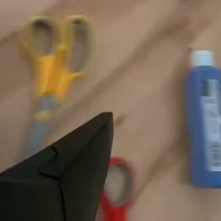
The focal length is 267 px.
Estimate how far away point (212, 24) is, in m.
0.410
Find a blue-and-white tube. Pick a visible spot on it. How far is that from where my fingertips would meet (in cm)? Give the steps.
Where the fingertips would meet: at (173, 122), depth ~ 11.0 cm
Blue-and-white tube: at (205, 118), depth ~ 29.9 cm
Forward = object depth - fingertip depth = 29.9 - 11.0 = 18.9 cm
Right of the fingertips ~ 5.4 cm
Down from the fingertips ~ 2.9 cm
Distance = sqrt(forward**2 + right**2 + down**2) = sqrt(18.9**2 + 5.4**2 + 2.9**2) = 19.9 cm
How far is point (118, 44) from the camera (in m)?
0.323
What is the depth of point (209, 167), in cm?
28.3
